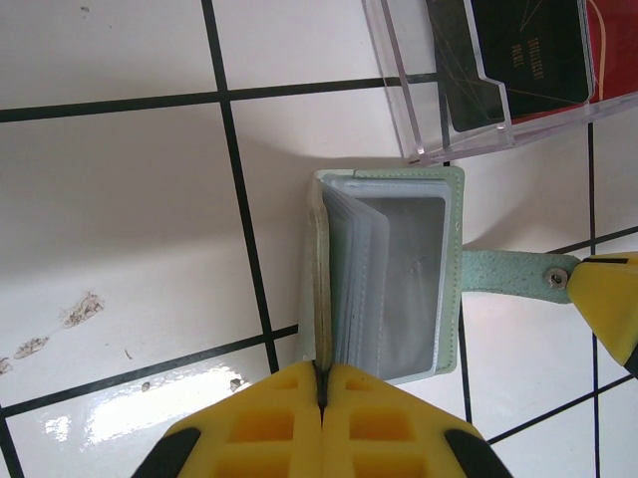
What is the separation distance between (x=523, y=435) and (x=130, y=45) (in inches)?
11.10

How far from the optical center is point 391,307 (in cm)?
17.8

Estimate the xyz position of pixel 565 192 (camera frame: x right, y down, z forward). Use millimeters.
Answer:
(140, -27, 220)

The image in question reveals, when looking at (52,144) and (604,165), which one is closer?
(52,144)

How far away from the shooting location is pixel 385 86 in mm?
174

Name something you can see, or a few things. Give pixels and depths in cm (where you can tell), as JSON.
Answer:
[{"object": "clear pockets", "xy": [384, 259]}, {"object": "card holder", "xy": [399, 280], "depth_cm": 17.8}, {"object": "tabletop", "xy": [121, 199], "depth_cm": 14.3}]

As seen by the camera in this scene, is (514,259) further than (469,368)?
No

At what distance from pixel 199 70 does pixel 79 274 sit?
87mm

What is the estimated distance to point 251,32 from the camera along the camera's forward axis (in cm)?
15.1

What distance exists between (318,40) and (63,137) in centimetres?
10.3

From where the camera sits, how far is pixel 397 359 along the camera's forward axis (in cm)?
18.3

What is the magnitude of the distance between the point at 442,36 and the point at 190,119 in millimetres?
116

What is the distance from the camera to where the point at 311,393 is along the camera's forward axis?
7.5 cm

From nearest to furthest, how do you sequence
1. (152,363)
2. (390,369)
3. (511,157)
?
(152,363), (390,369), (511,157)

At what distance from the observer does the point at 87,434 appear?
0.489 feet

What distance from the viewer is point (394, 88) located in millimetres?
175

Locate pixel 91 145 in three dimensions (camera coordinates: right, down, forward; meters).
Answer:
(-0.080, -0.034, 0.138)

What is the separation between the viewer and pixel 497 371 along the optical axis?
0.22 m
